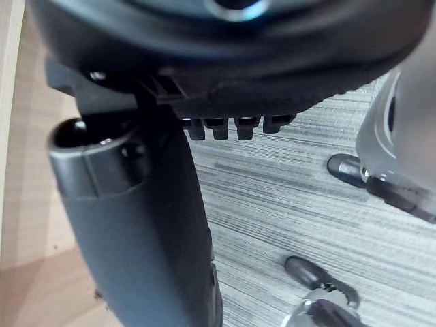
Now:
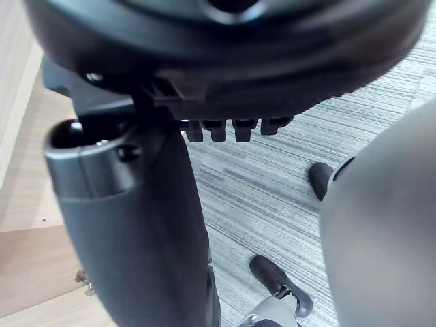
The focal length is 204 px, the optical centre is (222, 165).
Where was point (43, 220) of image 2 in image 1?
[55, 247]
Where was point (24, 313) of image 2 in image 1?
out of view
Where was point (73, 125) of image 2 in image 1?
on the gripper
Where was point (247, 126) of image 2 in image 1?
on the gripper
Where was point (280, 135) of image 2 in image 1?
hidden
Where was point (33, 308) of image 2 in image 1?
out of view
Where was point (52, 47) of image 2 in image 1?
on the gripper
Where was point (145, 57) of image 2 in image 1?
on the gripper
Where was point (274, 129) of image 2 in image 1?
on the gripper
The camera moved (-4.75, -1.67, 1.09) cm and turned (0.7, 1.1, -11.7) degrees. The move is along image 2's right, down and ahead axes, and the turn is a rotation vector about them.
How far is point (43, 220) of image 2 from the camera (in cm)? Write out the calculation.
In image 1: (55, 247)
Lens distortion: small
With the camera's turn undone = (55, 247) rotated by (-0.7, -1.1, 11.7) degrees = (34, 214)
Disparity in x = 34 - 43 = -9 px, too small to triangulate
Depth by eye ≈ 78.7 cm
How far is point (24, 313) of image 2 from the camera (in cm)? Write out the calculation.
In image 1: out of view, so can't triangulate
Depth by eye ≈ 47.8 cm
